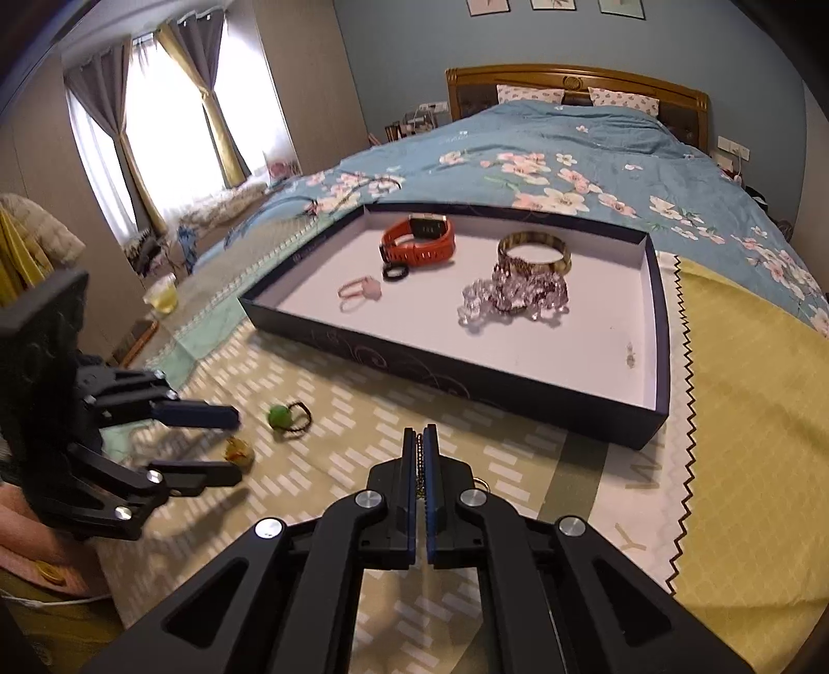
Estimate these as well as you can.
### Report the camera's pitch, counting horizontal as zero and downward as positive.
roughly 42 degrees

